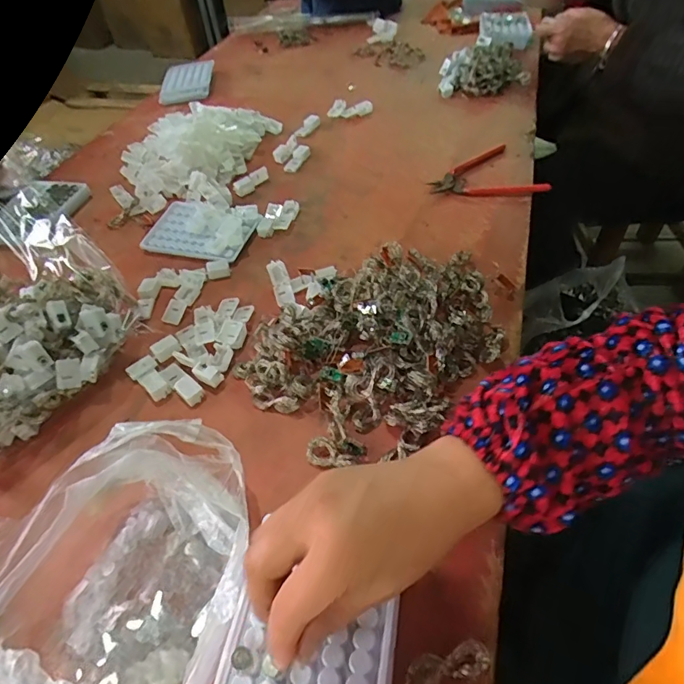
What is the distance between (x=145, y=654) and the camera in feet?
0.99

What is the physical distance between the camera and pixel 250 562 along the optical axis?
25.2 cm

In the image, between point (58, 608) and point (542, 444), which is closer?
point (542, 444)

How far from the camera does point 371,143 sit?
0.68m

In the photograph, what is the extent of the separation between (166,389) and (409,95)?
0.64 meters

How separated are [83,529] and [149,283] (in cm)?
26.6

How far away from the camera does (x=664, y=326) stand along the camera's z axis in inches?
11.75

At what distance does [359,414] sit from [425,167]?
1.304ft

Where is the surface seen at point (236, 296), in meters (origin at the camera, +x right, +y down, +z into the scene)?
(-0.118, -0.051, 0.522)

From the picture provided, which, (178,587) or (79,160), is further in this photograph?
(79,160)

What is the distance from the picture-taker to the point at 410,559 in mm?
250

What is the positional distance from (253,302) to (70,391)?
0.632ft

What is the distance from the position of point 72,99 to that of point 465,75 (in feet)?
6.03

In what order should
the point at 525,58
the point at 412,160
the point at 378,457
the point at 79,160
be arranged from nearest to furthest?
the point at 378,457 < the point at 412,160 < the point at 79,160 < the point at 525,58

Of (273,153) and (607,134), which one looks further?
(607,134)

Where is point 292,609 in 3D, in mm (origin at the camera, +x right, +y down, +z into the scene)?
(-24, 132, 235)

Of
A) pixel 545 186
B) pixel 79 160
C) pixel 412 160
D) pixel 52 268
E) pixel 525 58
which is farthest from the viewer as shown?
pixel 525 58

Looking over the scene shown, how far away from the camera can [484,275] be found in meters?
0.50

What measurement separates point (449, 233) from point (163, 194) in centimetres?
39.4

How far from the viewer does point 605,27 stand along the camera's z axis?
2.367 ft

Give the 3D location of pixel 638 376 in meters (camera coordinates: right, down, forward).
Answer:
(0.180, 0.021, 0.287)

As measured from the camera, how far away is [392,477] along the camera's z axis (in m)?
0.27

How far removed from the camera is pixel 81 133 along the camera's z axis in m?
1.66
